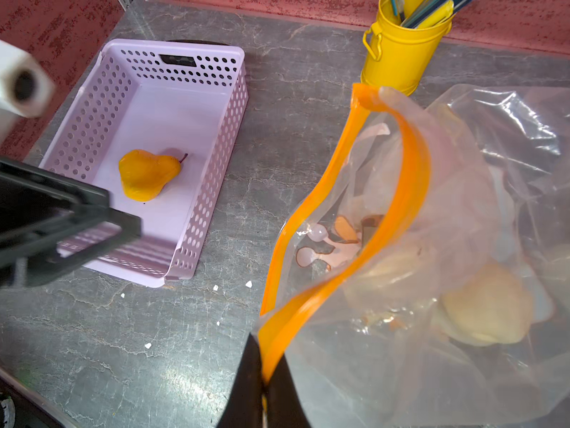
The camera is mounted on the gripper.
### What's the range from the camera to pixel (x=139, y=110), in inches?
17.1 inches.

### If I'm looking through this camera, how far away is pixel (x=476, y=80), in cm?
41.0 centimetres.

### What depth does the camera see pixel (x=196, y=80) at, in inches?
16.5 inches.

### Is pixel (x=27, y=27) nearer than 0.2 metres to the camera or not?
No.

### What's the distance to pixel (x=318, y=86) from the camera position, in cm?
42.8 centimetres.

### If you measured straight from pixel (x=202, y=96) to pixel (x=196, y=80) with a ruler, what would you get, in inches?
1.0 inches.

